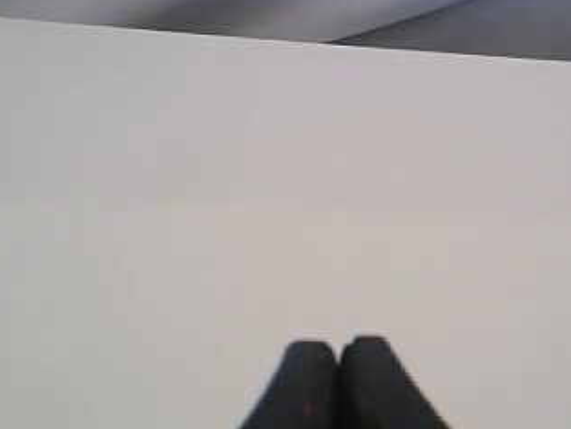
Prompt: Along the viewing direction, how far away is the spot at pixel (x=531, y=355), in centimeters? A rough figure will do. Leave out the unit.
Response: 40

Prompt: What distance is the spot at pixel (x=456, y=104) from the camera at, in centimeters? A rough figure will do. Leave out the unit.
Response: 61

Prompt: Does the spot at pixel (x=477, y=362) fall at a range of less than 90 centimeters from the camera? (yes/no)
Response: Yes.

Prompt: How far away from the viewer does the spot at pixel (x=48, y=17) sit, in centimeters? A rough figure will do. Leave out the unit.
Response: 99

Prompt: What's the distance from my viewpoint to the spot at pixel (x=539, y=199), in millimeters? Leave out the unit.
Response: 513

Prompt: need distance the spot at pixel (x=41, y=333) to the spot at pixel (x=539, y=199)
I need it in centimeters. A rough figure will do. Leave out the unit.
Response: 28

